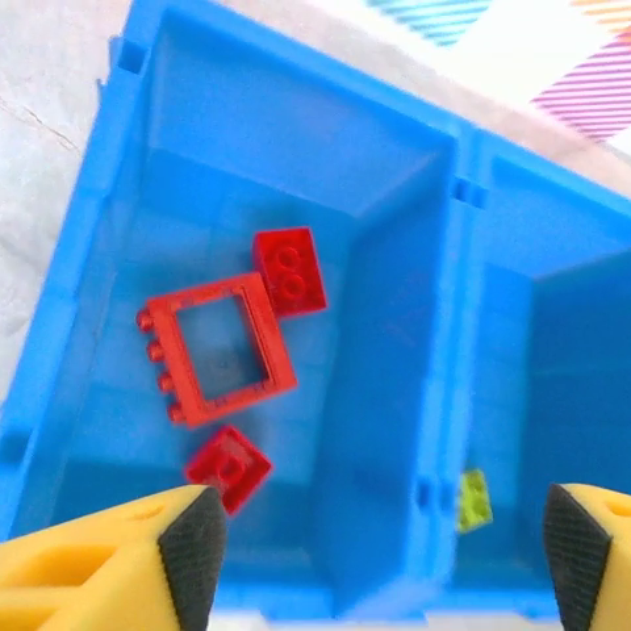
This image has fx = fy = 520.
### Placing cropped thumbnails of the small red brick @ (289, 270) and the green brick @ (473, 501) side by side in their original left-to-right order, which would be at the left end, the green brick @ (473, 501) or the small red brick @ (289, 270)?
the small red brick

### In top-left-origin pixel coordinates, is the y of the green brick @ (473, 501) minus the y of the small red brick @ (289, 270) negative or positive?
positive

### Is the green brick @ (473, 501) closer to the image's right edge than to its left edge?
yes

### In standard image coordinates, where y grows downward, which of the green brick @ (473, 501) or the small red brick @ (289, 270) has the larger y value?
the green brick

